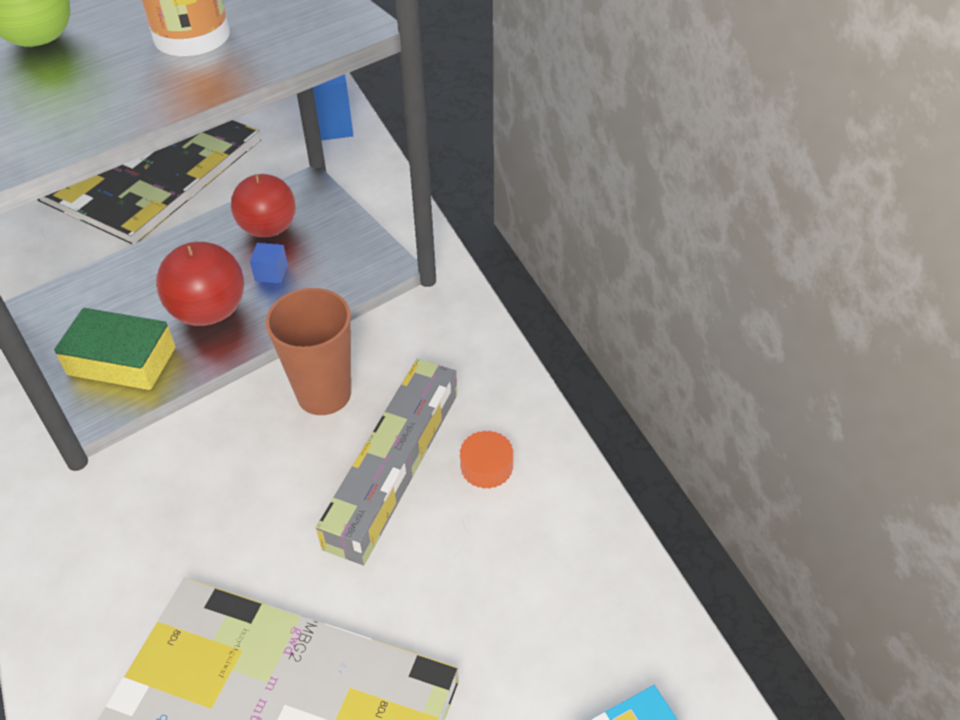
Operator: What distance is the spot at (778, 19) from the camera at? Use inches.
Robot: 39.8 inches
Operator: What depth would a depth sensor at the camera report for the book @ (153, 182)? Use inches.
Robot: 45.0 inches
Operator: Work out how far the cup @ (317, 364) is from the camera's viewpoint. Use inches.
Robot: 34.1 inches
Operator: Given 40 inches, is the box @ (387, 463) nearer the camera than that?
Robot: yes
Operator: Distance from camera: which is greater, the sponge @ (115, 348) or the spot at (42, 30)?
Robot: the sponge @ (115, 348)
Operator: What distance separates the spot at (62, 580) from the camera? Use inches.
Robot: 32.4 inches
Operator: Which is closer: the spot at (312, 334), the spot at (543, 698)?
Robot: the spot at (543, 698)
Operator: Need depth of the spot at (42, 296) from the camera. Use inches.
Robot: 40.1 inches
